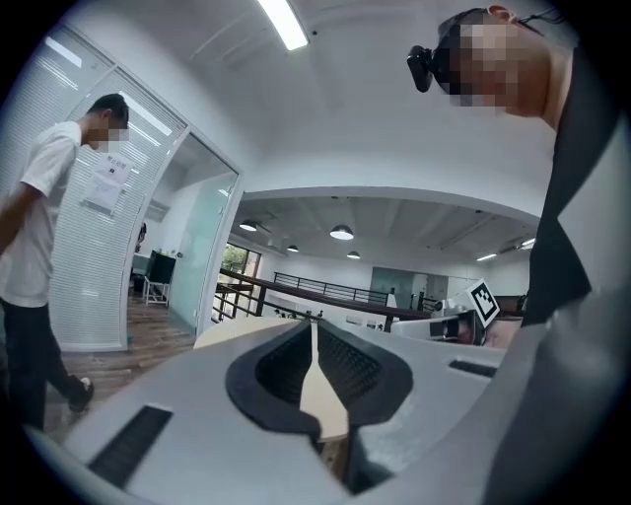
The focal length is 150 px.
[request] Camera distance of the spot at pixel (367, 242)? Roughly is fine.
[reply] roughly 6.8 m
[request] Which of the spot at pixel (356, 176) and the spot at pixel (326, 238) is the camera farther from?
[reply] the spot at pixel (326, 238)
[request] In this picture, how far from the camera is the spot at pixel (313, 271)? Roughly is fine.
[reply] roughly 7.3 m
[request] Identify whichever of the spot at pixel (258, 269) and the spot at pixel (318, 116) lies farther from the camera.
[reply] the spot at pixel (258, 269)
